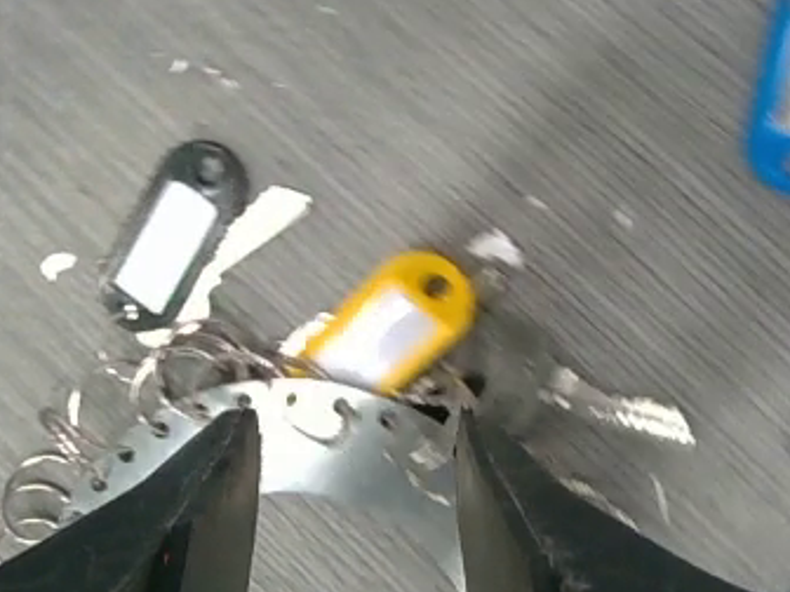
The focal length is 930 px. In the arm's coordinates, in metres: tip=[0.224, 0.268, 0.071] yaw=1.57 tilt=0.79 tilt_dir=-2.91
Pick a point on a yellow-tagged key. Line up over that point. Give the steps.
Yellow-tagged key: pixel (410, 313)
Going straight down, the gripper lands at: (417, 376)
Gap right in the image ≈ -0.002 m
Gap up in the image ≈ 0.014 m
Image right, in the arm's axes = (cos(yaw), sin(yaw)) = (cos(1.57), sin(1.57)) = (0.001, 1.000)
Image up, in the arm's axes = (-sin(yaw), cos(yaw)) = (-1.000, 0.001)
Move = gap right * image right + gap up * image up = -0.002 * (0.001, 1.000) + 0.014 * (-1.000, 0.001) = (-0.014, -0.002) m
Goal = tip + move = (0.224, 0.268) + (-0.014, -0.002) = (0.210, 0.266) m
Distance to move = sqrt((-0.014)^2 + (-0.002)^2) = 0.014 m
Lined up before moving (within 0.02 m)? 0.014 < 0.02, so yes
